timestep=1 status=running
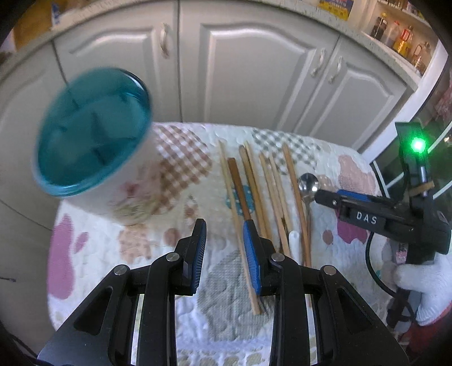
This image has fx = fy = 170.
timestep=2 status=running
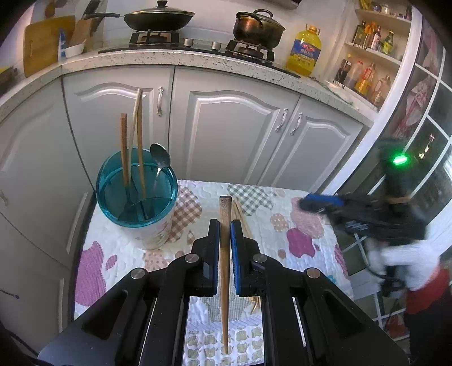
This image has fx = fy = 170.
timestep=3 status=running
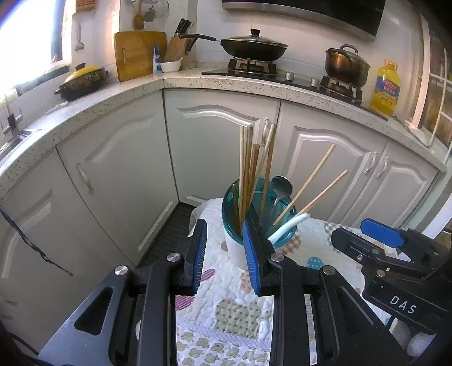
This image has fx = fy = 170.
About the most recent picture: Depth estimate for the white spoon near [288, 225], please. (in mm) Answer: 242 mm
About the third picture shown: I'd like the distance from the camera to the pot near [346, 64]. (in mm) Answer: 460 mm
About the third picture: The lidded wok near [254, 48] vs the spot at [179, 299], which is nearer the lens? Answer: the spot at [179, 299]
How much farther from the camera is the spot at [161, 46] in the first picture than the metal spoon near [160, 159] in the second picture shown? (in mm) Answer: 93 mm
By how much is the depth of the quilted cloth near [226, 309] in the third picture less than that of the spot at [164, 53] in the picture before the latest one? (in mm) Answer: 126 mm
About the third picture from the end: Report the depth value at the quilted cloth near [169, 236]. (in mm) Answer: 187 mm
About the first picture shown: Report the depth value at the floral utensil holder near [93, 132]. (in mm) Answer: 128 mm
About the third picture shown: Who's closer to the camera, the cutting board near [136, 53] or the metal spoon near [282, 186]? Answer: the metal spoon
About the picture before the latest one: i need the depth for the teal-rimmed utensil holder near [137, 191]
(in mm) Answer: 265 mm
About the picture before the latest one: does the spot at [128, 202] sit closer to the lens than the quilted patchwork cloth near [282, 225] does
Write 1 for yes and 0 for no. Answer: 1
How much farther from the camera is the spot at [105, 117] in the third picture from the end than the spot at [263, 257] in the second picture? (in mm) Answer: 63 mm
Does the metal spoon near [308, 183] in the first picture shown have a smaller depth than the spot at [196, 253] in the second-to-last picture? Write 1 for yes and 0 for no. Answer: 0
